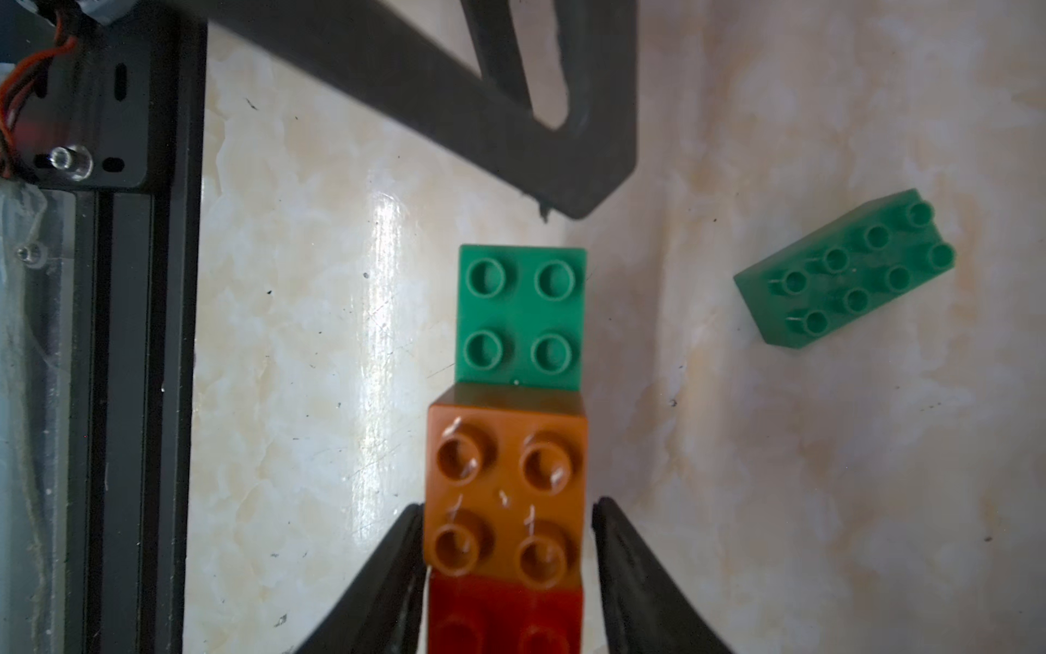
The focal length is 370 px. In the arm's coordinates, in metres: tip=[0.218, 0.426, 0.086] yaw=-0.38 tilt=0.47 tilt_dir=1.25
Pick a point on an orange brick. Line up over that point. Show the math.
Orange brick: pixel (506, 453)
Going straight down, the gripper lands at: (514, 527)
Gap right in the image ≈ 0.000 m
Gap up in the image ≈ 0.025 m
Image right, in the arm's axes = (cos(yaw), sin(yaw)) = (cos(-0.38), sin(-0.38)) = (0.929, -0.371)
Image up, in the arm's axes = (-sin(yaw), cos(yaw)) = (0.371, 0.929)
Move = gap right × image right + gap up × image up = 0.000 × (0.929, -0.371) + 0.025 × (0.371, 0.929) = (0.009, 0.023) m
Goal = tip + move = (0.218, 0.426) + (0.009, 0.023) = (0.227, 0.449) m
Distance to move = √(0.009² + 0.023²) = 0.025 m
Already lined up (within 0.02 m)? 0.025 ≥ 0.02, so no
